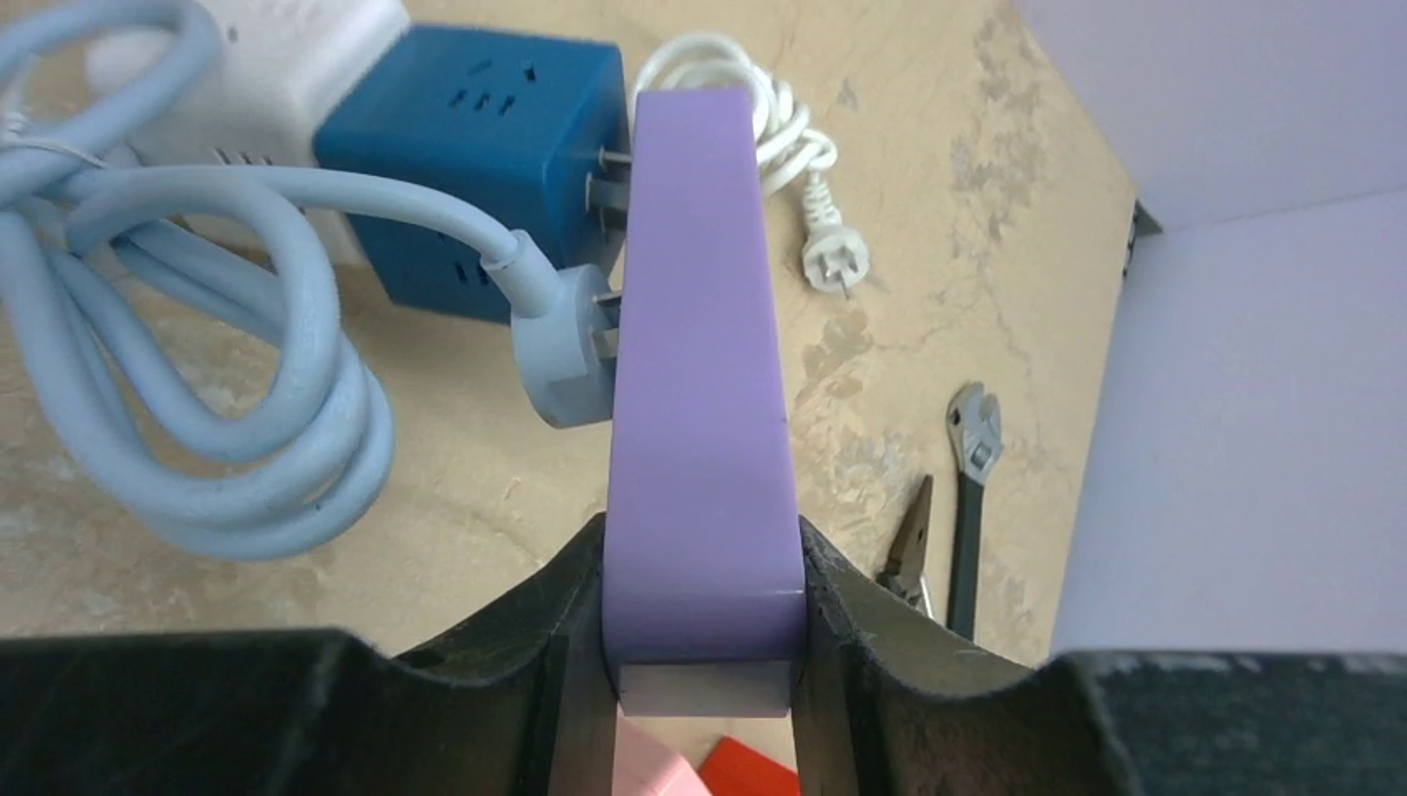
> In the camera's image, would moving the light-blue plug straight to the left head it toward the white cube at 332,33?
yes
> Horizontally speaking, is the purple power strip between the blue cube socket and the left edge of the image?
no
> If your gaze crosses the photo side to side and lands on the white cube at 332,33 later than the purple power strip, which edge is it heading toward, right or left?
left
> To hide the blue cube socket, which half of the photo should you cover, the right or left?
left
